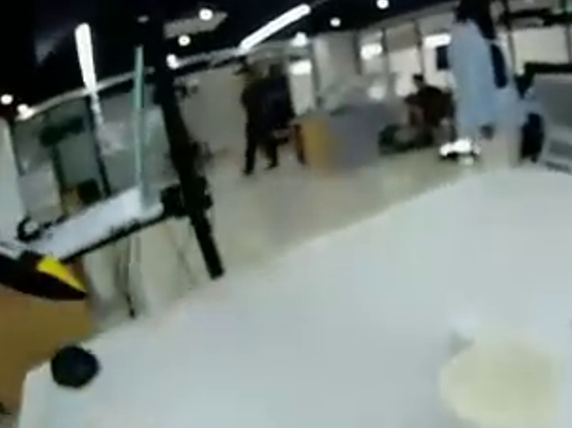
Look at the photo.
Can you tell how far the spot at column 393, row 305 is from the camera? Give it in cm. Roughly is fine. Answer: 46 centimeters.
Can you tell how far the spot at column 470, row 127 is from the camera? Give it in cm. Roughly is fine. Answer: 206 centimeters.
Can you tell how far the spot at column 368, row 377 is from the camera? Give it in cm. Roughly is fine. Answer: 35 centimeters.
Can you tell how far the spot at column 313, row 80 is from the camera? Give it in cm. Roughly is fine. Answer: 566 centimeters.
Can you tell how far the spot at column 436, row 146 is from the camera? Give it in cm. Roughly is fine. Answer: 519 centimeters.
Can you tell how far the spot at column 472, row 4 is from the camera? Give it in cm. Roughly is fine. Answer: 197 centimeters.
